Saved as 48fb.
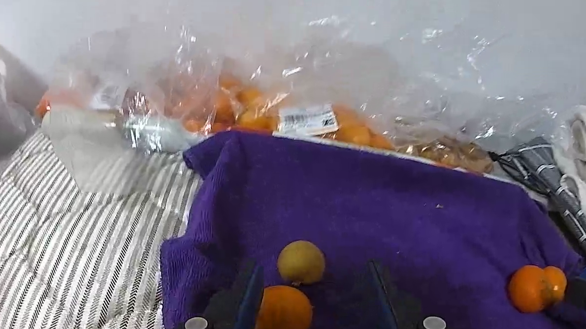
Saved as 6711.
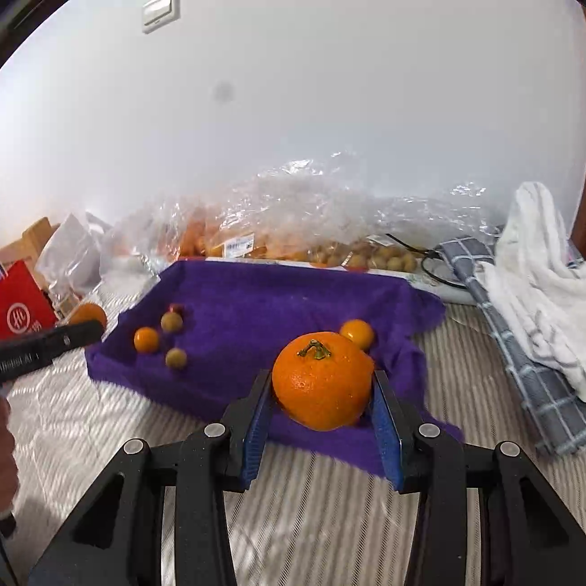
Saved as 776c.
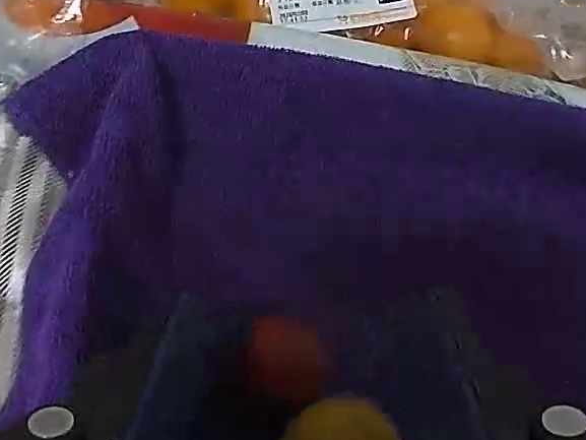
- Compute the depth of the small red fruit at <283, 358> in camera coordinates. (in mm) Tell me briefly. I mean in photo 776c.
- 132 millimeters from the camera.
